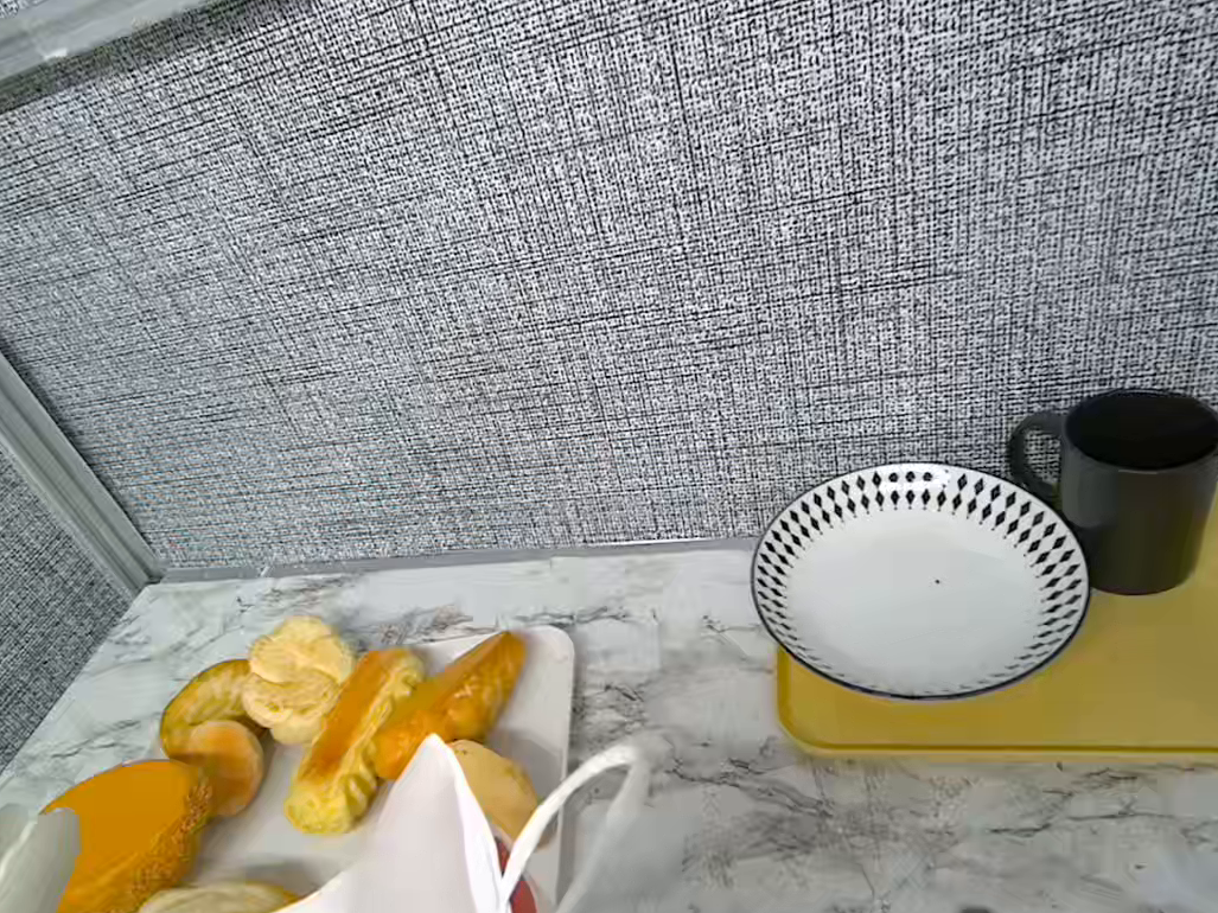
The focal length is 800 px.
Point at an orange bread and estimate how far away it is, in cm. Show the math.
Location: (457, 704)
Opposite edges: (372, 766), (523, 660)
Size in pixels = √((523 − 372)² + (766 − 660)²) = 184 px
Physical size ≈ 13.0 cm
Distance from the camera = focal length × physical size / size in pixels = 800 × 13.0 / 184 = 56.5 cm
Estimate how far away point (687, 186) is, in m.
0.53
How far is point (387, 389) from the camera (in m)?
0.69
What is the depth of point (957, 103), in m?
0.46
